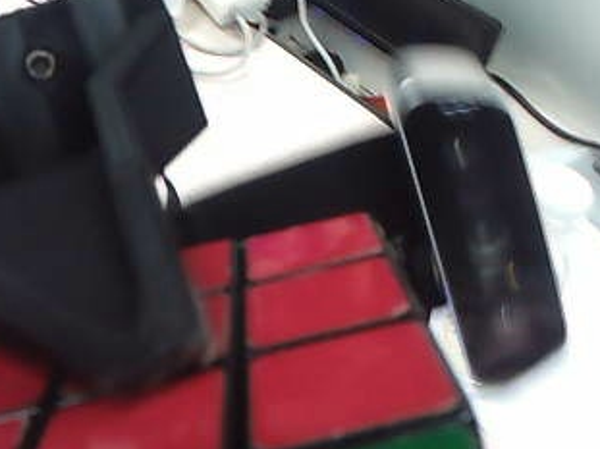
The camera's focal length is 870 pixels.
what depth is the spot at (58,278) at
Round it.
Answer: Around 4 inches.
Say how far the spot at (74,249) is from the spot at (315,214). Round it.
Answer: 3 inches
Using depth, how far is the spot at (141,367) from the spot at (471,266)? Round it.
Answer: Straight line: 4 inches.
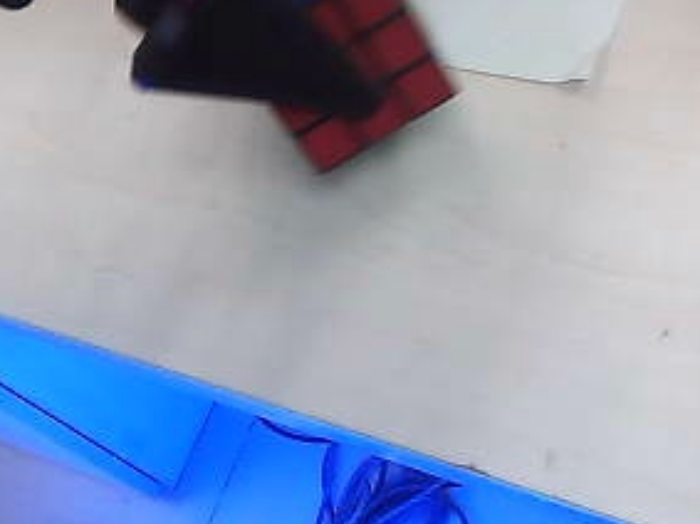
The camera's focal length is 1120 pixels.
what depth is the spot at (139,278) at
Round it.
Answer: Around 18 inches.
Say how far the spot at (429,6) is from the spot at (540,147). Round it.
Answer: 3 inches
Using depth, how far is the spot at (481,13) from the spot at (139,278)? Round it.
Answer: Straight line: 7 inches.
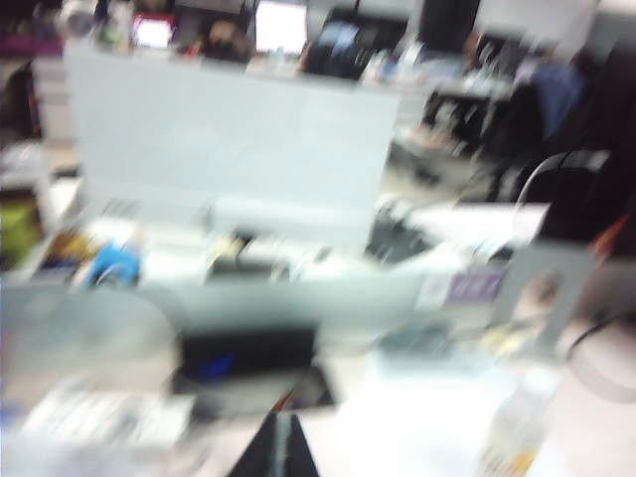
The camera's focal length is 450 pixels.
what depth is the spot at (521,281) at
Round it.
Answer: Around 34 inches.
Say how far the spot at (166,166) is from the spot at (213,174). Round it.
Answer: 3 inches
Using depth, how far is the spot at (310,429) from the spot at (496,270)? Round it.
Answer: Straight line: 17 inches.
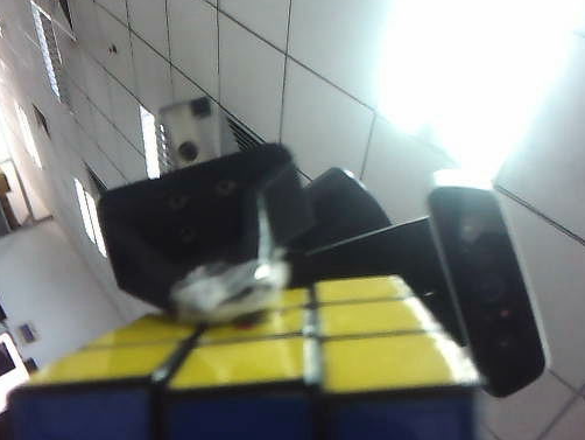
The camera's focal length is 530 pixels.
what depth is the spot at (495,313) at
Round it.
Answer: Around 7 inches.
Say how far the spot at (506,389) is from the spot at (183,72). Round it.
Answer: 131 inches
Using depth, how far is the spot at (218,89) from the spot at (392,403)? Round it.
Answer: Straight line: 122 inches.
